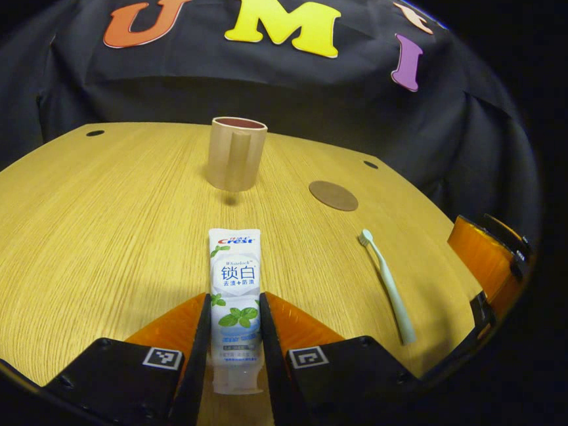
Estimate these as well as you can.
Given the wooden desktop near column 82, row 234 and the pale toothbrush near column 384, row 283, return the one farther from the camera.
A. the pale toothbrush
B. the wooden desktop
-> A
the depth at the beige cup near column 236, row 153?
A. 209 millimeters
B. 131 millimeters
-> A
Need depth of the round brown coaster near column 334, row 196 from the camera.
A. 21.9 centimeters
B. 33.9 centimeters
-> B
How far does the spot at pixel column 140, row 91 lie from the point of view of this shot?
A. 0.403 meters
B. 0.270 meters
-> A
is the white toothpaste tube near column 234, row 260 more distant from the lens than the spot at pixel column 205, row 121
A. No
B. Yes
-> A
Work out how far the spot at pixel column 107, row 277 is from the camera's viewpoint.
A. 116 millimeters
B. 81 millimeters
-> A
